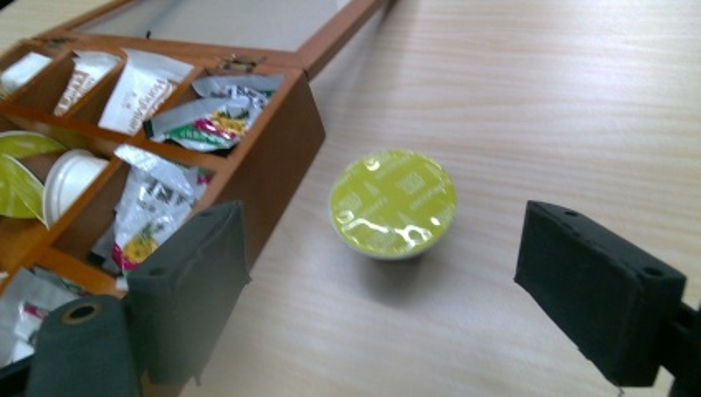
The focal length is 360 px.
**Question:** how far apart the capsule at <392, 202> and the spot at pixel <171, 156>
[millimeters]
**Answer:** That's roughly 106 mm.

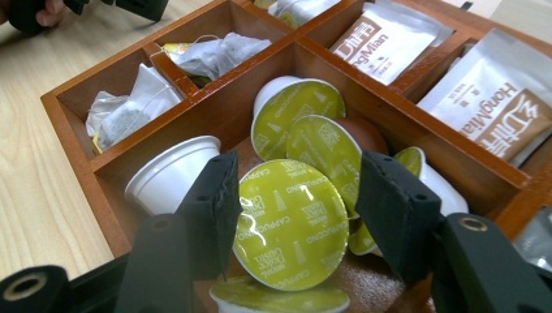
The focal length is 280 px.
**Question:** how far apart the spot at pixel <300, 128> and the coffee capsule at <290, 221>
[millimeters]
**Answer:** That's roughly 47 mm.

